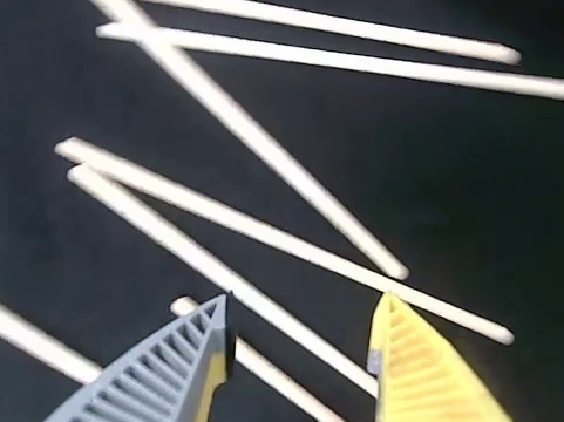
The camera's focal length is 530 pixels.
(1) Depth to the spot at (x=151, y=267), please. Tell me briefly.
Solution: Its depth is about 0.217 m.
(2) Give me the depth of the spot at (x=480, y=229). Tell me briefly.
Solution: Roughly 0.220 m.
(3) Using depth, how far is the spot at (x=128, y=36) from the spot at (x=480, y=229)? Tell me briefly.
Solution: That's roughly 0.165 m.
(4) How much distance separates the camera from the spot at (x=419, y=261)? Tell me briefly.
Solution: It's 0.219 m away.
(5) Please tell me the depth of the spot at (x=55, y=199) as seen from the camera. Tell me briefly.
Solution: Somewhere near 0.218 m.
